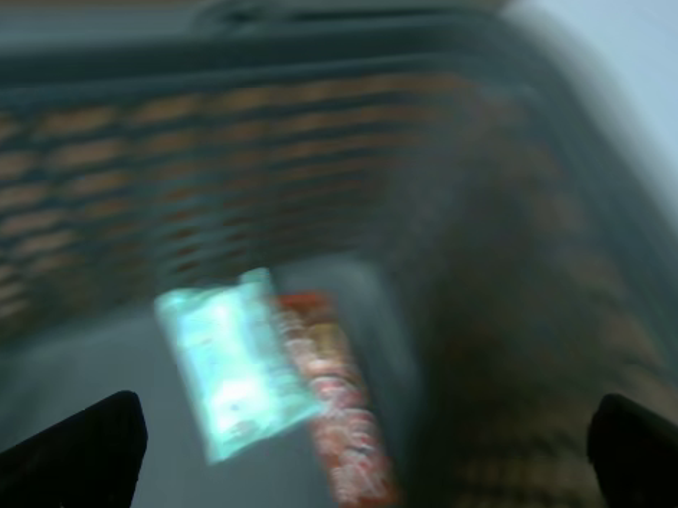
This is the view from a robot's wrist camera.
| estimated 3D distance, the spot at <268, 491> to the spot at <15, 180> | 263 millimeters |
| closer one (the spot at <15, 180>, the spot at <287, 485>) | the spot at <15, 180> |
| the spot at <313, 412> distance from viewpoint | 377 millimeters |
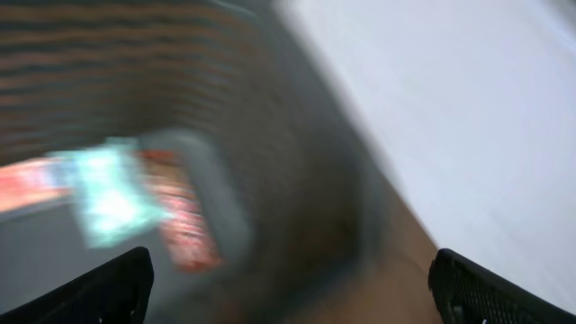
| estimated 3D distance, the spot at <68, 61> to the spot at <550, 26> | 546 millimeters |
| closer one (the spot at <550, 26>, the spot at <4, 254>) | the spot at <4, 254> |
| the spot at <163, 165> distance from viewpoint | 419 millimeters |
